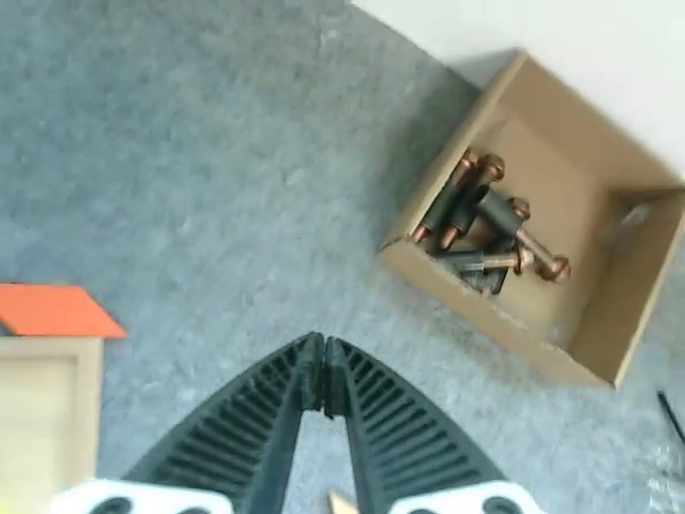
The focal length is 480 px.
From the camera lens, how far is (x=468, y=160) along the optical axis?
0.31 metres

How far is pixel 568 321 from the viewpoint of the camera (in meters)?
0.33

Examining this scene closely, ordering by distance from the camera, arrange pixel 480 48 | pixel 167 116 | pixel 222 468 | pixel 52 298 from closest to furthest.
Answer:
1. pixel 222 468
2. pixel 52 298
3. pixel 167 116
4. pixel 480 48

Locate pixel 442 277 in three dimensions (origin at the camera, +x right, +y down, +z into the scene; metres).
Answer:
(0.049, 0.011, 0.272)

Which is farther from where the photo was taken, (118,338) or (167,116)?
(167,116)

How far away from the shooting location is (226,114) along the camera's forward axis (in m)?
0.29

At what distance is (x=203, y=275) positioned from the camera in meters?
0.27

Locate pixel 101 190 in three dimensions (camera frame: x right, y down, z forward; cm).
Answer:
(-14.0, -3.7, 26.6)

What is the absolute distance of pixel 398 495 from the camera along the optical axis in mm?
78

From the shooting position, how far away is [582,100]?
304mm

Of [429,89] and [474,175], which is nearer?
[474,175]

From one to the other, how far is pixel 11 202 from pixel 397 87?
9.34 inches

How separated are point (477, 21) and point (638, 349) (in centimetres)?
24.6

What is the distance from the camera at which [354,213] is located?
0.30 meters

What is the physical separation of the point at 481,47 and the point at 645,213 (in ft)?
0.53

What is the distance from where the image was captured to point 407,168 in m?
0.32

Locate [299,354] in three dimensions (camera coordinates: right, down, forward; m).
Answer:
(-0.014, 0.023, 0.115)

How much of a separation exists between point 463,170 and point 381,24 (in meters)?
0.12

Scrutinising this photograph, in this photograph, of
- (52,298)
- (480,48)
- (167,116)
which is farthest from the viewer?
(480,48)

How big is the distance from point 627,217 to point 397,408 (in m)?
0.31

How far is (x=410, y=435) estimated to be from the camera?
9.0cm

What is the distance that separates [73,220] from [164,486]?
0.745 ft
